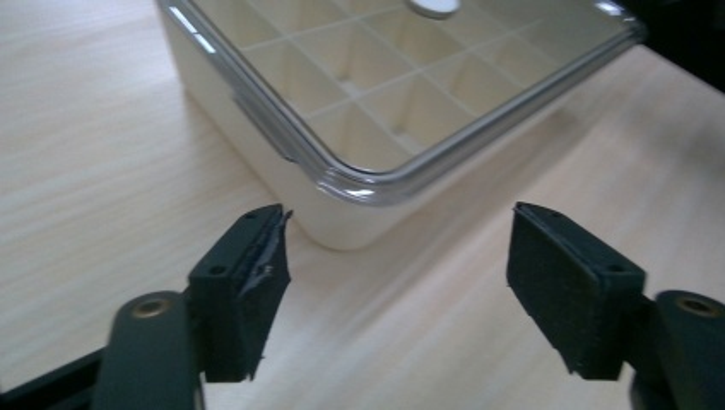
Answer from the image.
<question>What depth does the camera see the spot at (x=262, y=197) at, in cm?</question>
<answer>Its depth is about 21.8 cm.</answer>
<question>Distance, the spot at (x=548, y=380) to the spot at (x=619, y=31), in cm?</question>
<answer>They're about 24.9 cm apart.</answer>
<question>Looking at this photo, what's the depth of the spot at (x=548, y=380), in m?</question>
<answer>I'd say 0.194 m.</answer>
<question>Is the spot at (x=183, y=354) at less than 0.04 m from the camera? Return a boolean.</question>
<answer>false</answer>
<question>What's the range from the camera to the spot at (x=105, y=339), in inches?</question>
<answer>Depth: 6.4 in.</answer>
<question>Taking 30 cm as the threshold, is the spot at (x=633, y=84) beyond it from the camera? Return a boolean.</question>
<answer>true</answer>
